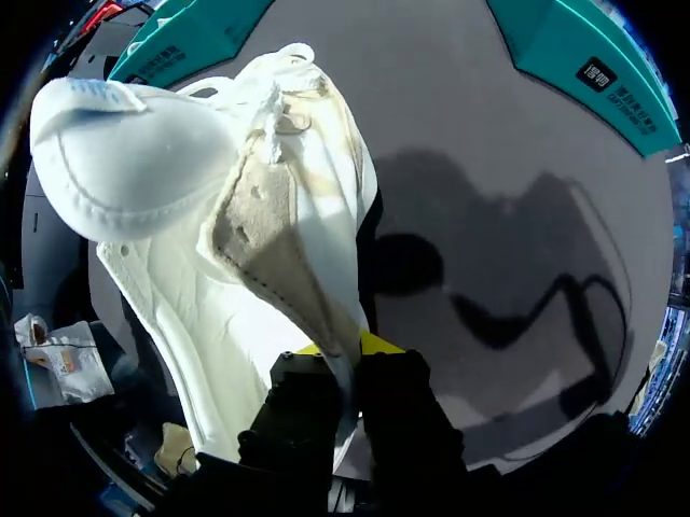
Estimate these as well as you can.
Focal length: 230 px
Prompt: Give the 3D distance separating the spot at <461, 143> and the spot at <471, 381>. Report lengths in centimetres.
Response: 24.3 cm

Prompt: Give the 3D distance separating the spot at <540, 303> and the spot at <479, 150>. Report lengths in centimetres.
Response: 17.0 cm

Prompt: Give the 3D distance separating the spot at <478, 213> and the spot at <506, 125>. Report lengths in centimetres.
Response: 11.0 cm

